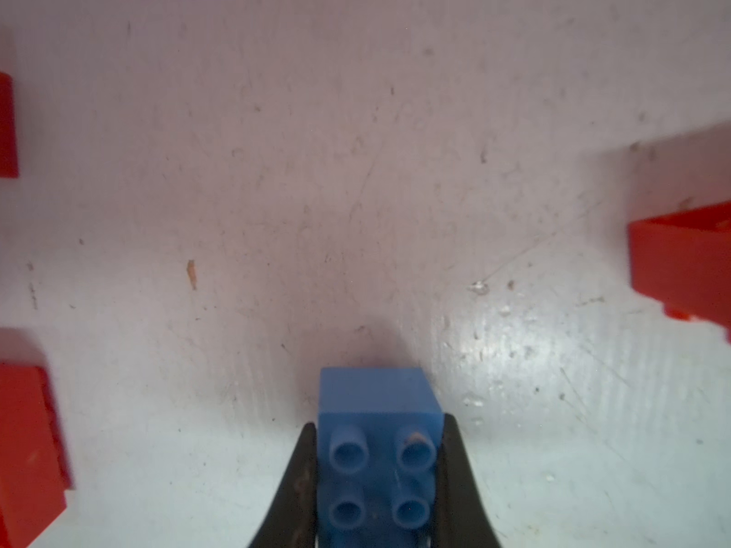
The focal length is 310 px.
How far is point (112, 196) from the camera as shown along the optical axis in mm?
96

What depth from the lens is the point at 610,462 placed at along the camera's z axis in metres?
0.107

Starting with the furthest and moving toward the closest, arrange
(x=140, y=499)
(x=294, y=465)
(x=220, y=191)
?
(x=140, y=499) → (x=220, y=191) → (x=294, y=465)

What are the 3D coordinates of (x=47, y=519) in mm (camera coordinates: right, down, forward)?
(-129, 93, 115)

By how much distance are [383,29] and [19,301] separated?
157 millimetres

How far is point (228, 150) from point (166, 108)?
0.073ft

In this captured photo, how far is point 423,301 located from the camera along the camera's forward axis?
3.87 inches

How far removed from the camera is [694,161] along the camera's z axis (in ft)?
0.280

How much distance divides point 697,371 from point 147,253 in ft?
0.572

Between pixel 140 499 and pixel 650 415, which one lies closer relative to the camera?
pixel 650 415

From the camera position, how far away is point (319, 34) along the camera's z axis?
8.3cm

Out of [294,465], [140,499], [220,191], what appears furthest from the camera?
[140,499]

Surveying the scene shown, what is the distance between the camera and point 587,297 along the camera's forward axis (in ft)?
0.310

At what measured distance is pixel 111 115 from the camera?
0.090 meters

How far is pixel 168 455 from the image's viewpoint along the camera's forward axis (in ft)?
0.388

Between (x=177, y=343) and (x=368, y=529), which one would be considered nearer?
(x=368, y=529)

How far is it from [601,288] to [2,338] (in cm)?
21.4

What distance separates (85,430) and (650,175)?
0.692 ft

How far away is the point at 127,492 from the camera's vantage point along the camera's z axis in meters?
0.124

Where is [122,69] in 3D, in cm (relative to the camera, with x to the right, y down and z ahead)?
(-7.5, -5.9, 8.7)

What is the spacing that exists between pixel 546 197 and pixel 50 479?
20.4 centimetres

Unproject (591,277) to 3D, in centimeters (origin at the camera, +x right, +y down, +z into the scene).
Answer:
(6.4, 0.1, 9.3)

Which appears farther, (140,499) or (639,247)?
(140,499)
